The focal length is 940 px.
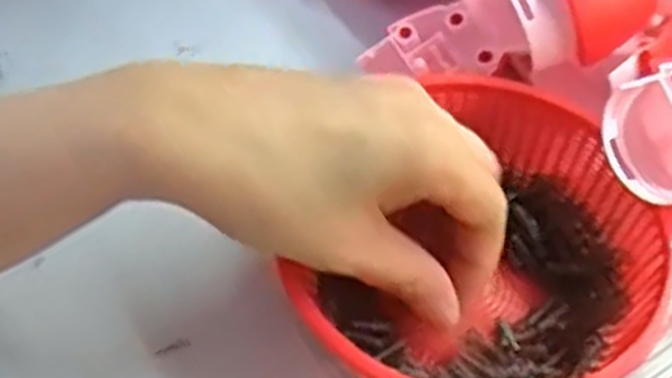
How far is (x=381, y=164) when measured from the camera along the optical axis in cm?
29.2

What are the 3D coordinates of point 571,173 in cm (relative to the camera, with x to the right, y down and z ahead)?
(9.3, -0.7, 38.5)

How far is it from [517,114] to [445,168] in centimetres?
9.7

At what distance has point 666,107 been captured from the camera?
347 millimetres

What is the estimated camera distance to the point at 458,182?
11.91 inches

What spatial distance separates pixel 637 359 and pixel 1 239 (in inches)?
8.18

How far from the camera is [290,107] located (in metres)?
0.286

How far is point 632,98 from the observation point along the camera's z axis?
34.6 cm

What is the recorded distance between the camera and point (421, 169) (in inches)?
11.69

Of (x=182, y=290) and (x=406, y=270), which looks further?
(x=182, y=290)

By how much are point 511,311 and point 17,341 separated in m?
0.184

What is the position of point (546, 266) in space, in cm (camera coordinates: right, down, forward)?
(7.9, 2.8, 36.7)

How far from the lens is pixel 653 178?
1.153 ft

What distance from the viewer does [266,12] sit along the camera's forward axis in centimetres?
47.4

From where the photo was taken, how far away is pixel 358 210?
0.299 meters

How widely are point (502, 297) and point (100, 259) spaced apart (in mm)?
157

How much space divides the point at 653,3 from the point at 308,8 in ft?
0.550

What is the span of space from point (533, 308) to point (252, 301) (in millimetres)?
105

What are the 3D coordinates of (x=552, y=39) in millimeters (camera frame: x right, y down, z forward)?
(86, -60, 380)
